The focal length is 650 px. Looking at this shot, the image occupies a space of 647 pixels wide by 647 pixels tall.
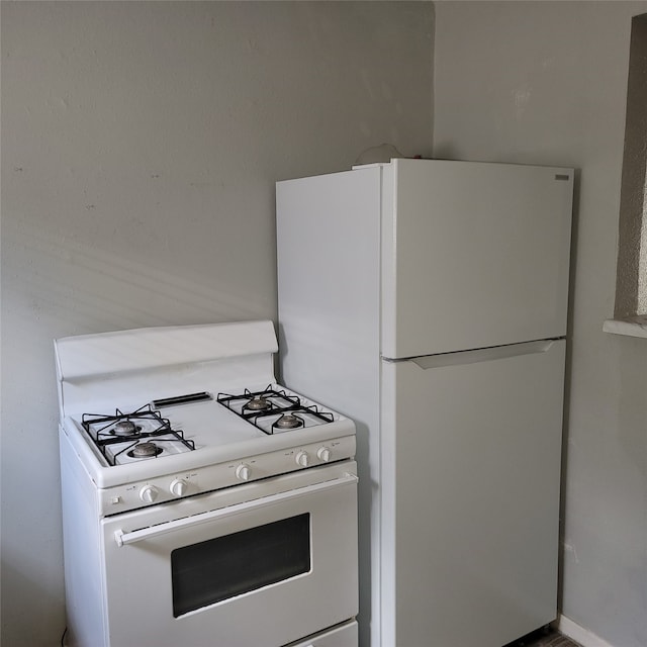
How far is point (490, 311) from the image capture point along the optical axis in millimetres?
1968

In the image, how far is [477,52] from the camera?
97.6 inches

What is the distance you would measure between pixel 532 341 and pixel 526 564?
29.6 inches

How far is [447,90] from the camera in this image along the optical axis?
2.64 metres

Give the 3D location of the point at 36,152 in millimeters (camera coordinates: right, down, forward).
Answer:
(-846, -506, 1929)

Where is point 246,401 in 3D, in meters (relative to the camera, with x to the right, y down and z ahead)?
(-0.26, 0.26, 2.18)

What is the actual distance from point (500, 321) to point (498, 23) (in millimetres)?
1154

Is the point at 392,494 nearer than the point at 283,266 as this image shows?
Yes

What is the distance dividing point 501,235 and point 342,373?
642 millimetres

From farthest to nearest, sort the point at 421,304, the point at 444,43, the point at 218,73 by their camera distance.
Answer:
1. the point at 444,43
2. the point at 218,73
3. the point at 421,304

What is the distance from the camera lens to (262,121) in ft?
7.57

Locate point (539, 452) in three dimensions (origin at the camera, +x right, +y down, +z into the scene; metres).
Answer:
(0.71, 0.43, 2.16)

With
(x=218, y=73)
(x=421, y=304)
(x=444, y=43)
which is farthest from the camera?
(x=444, y=43)

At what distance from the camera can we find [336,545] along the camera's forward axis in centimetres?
189

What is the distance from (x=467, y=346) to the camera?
193 cm

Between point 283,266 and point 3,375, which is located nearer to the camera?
point 3,375

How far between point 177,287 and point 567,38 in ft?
5.00

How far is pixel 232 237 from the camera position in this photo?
7.52 ft

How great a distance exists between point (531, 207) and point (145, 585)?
1.52 m

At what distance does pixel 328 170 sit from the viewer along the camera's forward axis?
2.47 metres

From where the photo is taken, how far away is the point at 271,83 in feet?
7.57

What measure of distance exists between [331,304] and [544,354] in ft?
2.34

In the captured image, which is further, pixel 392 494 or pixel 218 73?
pixel 218 73
